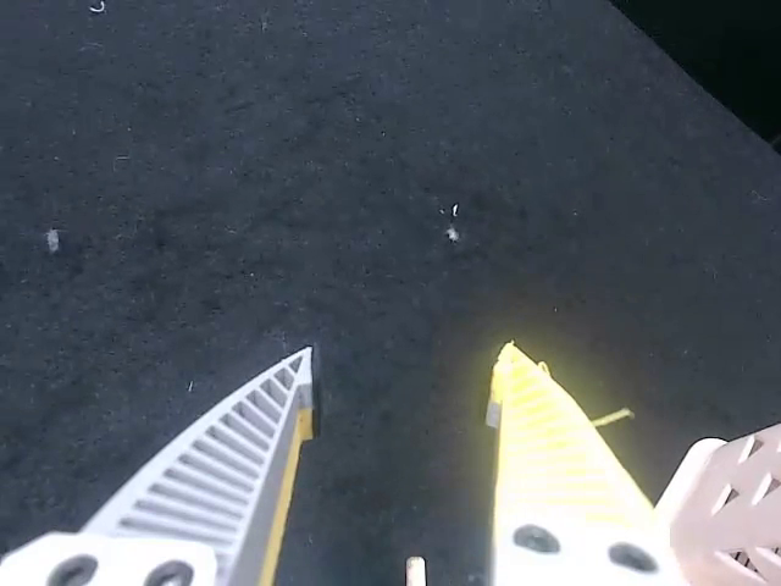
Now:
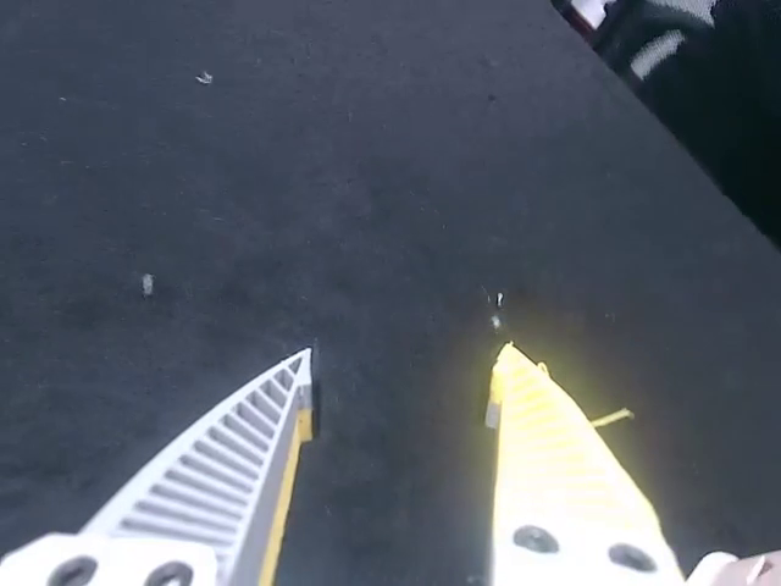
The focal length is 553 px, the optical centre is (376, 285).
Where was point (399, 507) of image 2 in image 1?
[362, 439]
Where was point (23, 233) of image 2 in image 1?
out of view
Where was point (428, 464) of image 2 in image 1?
[389, 392]
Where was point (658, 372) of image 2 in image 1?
[623, 269]
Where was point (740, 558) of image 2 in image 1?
[727, 442]
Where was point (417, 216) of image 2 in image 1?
[354, 136]
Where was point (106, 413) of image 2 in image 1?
[24, 384]
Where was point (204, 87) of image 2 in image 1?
[96, 19]
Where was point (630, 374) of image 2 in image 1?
[594, 273]
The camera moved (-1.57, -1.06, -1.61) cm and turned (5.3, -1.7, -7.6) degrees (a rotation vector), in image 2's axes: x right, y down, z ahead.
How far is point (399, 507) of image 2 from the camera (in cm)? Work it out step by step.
Match in image 1: (362, 439)
Lens distortion: small
Corrected for the turn = (362, 439) rotated by (-5.3, 1.7, 7.6) degrees = (354, 493)
Disparity in x = 354 - 399 = -45 px
Pixels from centre = 354 - 376 = -22 px
Depth = (focal length * move right - pixels from centre * move ahead) / disparity = (553 * (-1.57) - (-22) * (-1.61)) / (-45) = (-868.21 - 35.42) / (-45) = -903.63 / (-45) = 20.1 cm
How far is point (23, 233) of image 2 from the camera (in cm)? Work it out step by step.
Match in image 1: out of view, so can't triangulate
Depth by eye: about 20.6 cm
